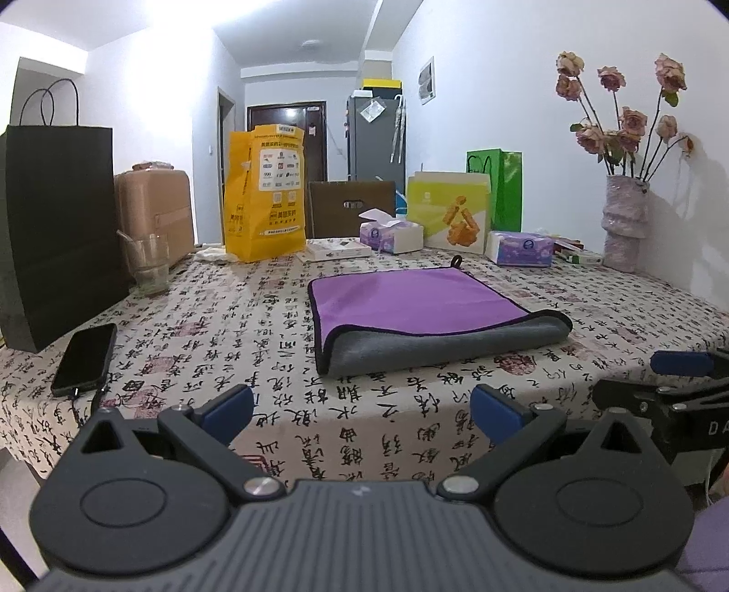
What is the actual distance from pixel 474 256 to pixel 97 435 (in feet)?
2.61

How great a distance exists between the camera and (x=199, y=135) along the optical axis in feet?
8.72

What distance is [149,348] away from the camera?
0.35 metres

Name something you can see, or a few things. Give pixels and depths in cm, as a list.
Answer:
- grey underside (425, 351): 32.2 cm
- black phone (84, 358): 29.6 cm
- yellow bag (264, 191): 68.7 cm

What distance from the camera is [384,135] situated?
122.67 inches

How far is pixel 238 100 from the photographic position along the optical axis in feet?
12.89

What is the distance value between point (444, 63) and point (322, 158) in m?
3.13

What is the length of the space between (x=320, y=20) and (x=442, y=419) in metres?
3.91

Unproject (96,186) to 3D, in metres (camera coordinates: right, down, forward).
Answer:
(-0.446, -0.197, 0.415)

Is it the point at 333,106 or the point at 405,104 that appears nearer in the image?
the point at 405,104

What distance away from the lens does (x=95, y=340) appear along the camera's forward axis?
1.095 feet

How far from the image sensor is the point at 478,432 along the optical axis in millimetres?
271

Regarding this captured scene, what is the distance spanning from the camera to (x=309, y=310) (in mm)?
465

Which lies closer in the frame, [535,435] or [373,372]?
[535,435]

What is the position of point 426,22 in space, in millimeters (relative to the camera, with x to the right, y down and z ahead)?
(515, -2268, 2005)

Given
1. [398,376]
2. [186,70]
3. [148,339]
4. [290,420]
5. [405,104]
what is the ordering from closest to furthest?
[290,420], [398,376], [148,339], [186,70], [405,104]

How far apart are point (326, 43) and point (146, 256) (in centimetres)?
416.2

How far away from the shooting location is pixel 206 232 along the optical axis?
3.03 metres
